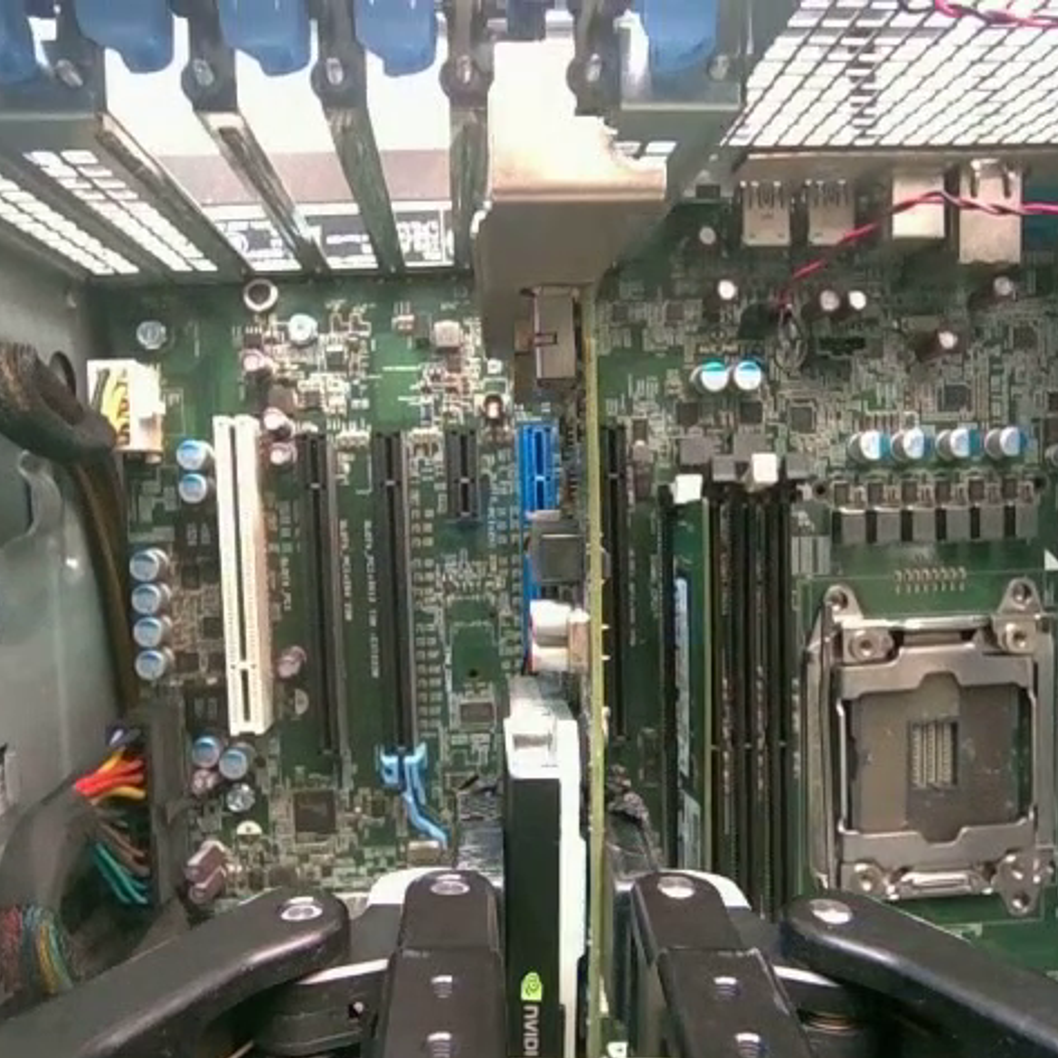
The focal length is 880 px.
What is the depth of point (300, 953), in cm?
9.1
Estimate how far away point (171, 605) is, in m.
0.247
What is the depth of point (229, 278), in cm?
24.0
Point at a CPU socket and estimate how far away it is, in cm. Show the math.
Pixel: (931, 754)
Opposite edges: (928, 617), (934, 895)
Apparent size = √((934 - 928)² + (895 - 617)²) = 278 px
Real size ≈ 8.3 cm
Depth = focal length · real size / apparent size = 880 · 8.3 / 278 = 26.3 cm
